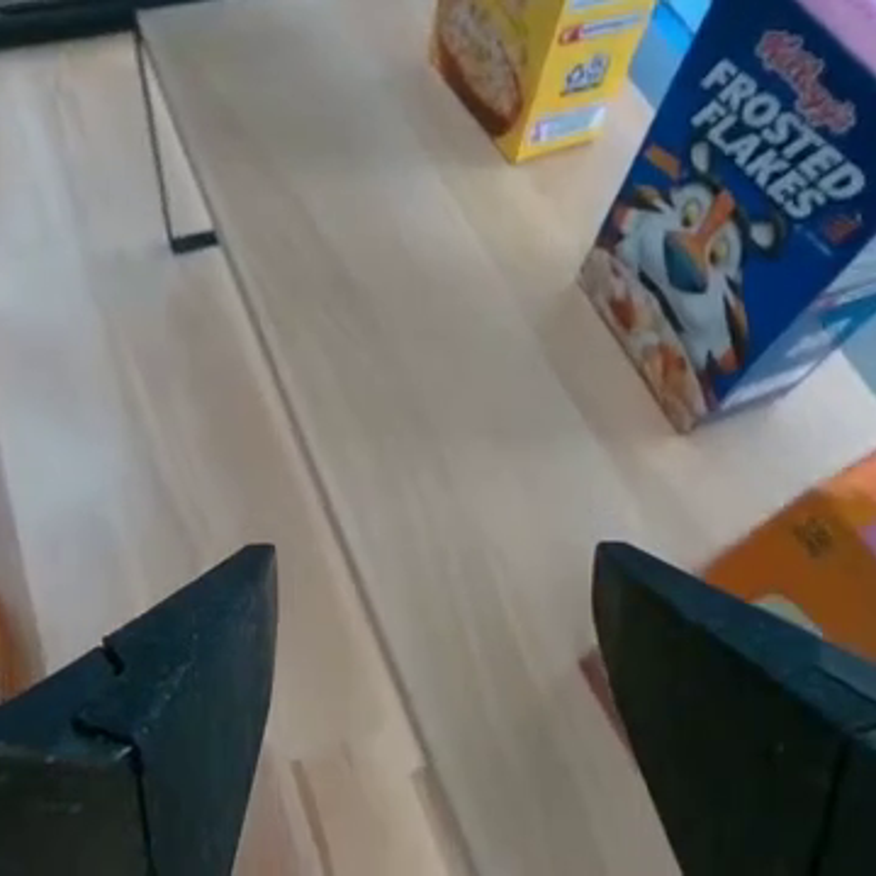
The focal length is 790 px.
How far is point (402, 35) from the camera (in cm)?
34.7
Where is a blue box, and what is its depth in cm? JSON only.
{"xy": [860, 113], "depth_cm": 16.9}
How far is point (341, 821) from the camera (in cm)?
32.9
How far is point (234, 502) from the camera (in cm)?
39.2
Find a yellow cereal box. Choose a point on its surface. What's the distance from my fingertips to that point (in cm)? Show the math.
Where the fingertips would meet: at (446, 573), depth ~ 10.9 cm
Yellow cereal box: at (531, 57), depth ~ 27.8 cm
Forward = object depth - fingertip depth = 27.8 - 10.9 = 16.9 cm
Right of the fingertips ~ 4.7 cm
Down from the fingertips ~ -15.3 cm
Distance = sqrt(forward**2 + right**2 + down**2) = sqrt(16.9**2 + 4.7**2 + (-15.3)**2) = 23.3 cm
